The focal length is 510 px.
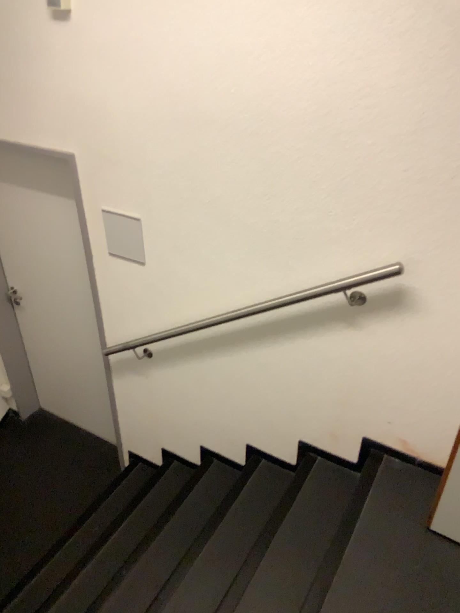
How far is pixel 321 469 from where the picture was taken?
2211 mm

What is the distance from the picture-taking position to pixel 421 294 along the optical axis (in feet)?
5.42

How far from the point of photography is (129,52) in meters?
1.80

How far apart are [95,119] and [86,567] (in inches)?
79.0

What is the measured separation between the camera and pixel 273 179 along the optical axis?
174cm

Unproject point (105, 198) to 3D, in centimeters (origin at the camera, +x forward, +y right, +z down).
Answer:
(219, -53, -44)

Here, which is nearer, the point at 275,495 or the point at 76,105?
the point at 76,105

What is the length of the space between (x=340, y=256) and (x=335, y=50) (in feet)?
2.11

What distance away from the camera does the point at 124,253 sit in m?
2.29

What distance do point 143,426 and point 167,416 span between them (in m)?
0.24

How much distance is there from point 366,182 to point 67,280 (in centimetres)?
186

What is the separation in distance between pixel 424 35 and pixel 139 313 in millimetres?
1640

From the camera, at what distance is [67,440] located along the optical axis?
135 inches

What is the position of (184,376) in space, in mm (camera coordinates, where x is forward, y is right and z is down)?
(2482, -218, 372)

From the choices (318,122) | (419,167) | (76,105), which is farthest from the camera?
(76,105)

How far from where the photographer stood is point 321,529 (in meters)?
1.93

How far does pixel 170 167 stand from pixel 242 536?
1509 millimetres

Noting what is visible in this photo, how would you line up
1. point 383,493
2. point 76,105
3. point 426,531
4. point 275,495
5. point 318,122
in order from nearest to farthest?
point 318,122
point 426,531
point 383,493
point 76,105
point 275,495

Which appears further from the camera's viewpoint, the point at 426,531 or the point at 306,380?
the point at 306,380

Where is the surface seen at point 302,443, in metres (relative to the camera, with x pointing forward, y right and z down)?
(2.27, 0.33, 0.64)

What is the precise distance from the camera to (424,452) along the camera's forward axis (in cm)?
194

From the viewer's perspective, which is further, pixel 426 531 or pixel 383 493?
pixel 383 493

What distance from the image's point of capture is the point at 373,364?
1.88 m
